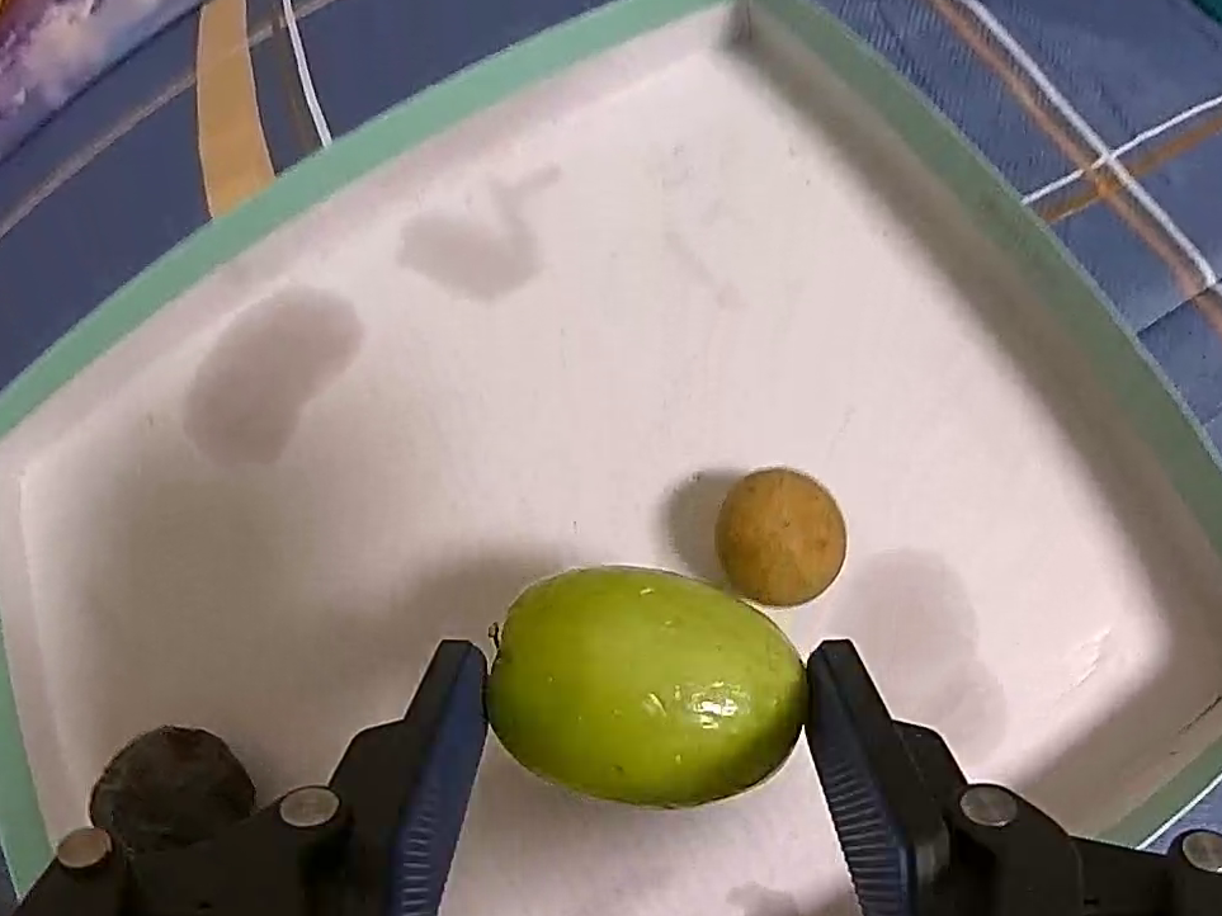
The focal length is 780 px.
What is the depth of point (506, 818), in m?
0.149
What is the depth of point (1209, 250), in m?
0.167
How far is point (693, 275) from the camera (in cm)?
18.5
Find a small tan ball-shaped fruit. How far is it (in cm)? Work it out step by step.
Pixel: (779, 536)
Endpoints: (781, 468), (781, 605)
Apparent span = 605 - 468 = 137 px
Physical span ≈ 2.6 cm
Distance from the camera = focal length × physical span / apparent span = 780 × 2.6 / 137 = 14.8 cm
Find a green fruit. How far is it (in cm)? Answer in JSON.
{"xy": [631, 684], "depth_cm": 10.3}
